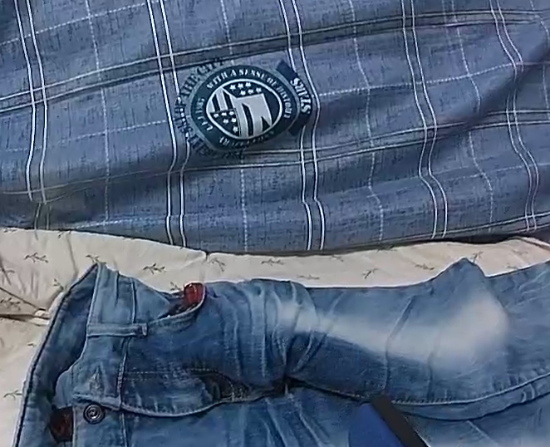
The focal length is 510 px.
### Locate a blue plaid cover with one point.
(216, 82)

### Determine whether the point at (425, 50) is located at a distance greater than 50 centimeters from the camera.
yes

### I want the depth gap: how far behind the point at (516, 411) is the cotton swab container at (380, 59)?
not in the image

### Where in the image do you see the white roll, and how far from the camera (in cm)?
no white roll in view

